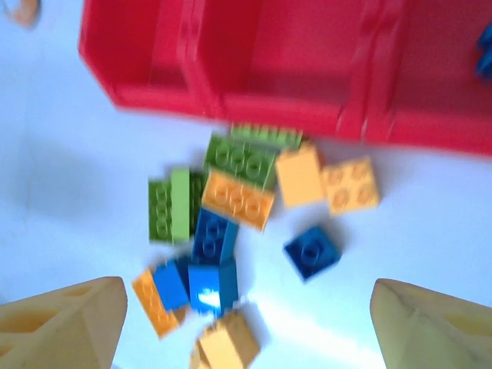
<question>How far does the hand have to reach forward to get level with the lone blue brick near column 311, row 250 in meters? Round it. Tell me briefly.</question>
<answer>Roughly 0.11m ahead of the tips.</answer>
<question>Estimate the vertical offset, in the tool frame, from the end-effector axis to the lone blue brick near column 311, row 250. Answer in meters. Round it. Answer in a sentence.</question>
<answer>Shift 0.08m down.</answer>
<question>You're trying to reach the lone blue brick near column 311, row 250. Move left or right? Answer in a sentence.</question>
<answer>For the lone blue brick near column 311, row 250, it's right.</answer>
